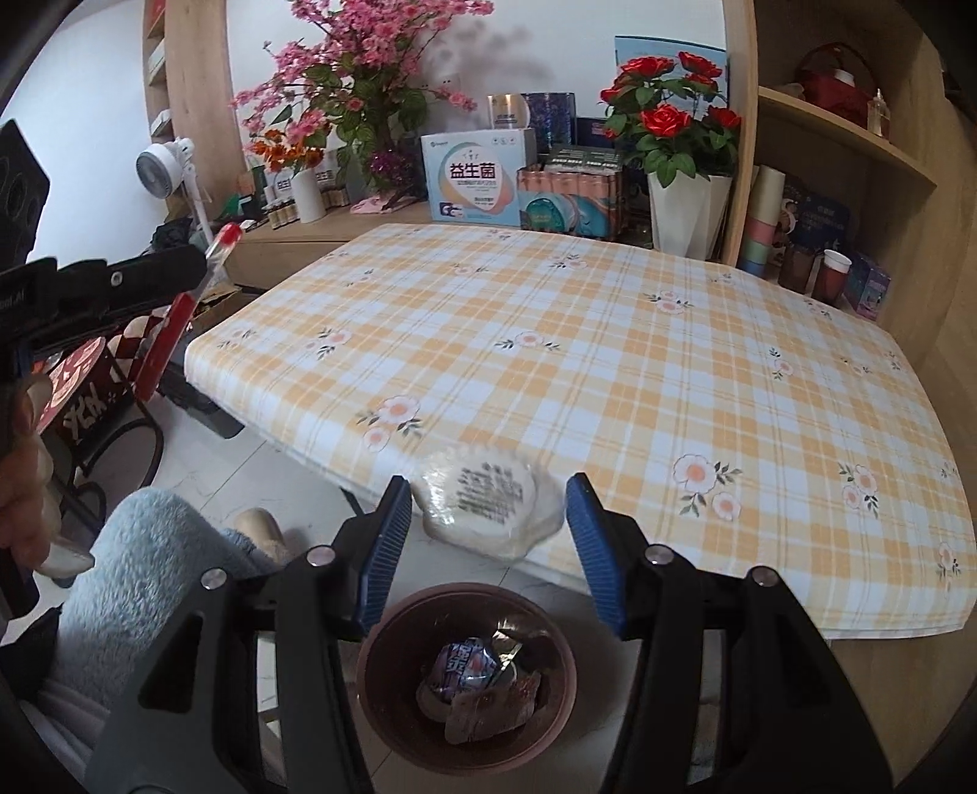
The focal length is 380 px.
(1) The small white packet located at (483, 500) less wide than 6 centimeters? Yes or no?
Solution: yes
(2) Say the depth of the small white packet located at (483, 500).
Solution: 11.5 centimeters
(3) What's the end-to-end length of the small white packet located at (483, 500)?
Solution: 5.1 centimeters
